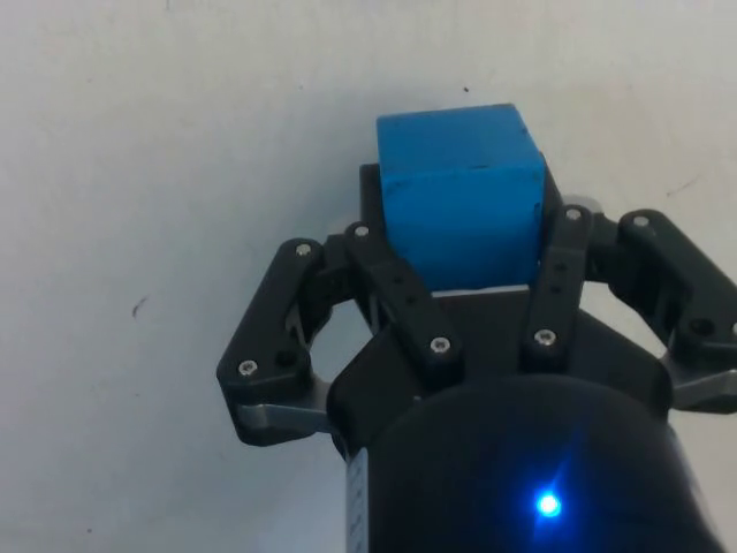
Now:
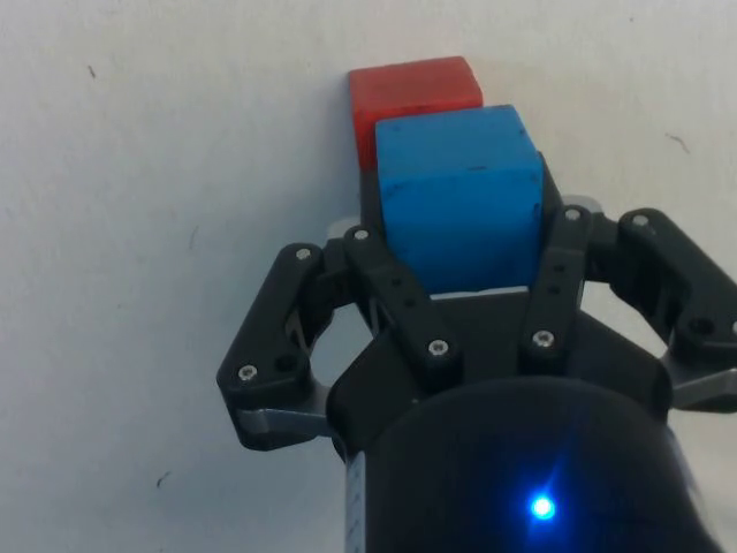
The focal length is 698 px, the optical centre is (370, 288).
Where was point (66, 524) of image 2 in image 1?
[36, 357]
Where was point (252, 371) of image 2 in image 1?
moved
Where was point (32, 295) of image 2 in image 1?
[0, 62]
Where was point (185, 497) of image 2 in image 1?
[163, 330]
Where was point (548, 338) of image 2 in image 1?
moved
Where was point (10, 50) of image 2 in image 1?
out of view
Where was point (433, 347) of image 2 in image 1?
moved
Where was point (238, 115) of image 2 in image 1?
out of view
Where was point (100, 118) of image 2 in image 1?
out of view
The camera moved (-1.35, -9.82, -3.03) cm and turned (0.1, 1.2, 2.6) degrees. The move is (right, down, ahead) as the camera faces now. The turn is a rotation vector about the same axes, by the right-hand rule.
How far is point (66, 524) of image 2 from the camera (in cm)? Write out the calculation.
Match in image 1: (36, 357)
Lens distortion: small
With the camera's turn undone = (36, 357) rotated by (-0.1, -1.2, -2.6) degrees = (21, 375)
Disparity in y = 375 − 524 = -149 px
Pixels from centre = 375 − 288 = 87 px
Depth = (focal length × move down − pixels from centre × move ahead) ÷ disparity = (698 × (-9.82) − 87 × (-3.03)) ÷ (-149) = (-6854.36 − (-263.61)) ÷ (-149) = -6590.75 ÷ (-149) = 44.2 cm
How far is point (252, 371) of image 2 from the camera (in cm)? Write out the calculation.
Match in image 1: it moved, so can't triangulate
Estimated depth ≈ 15.4 cm
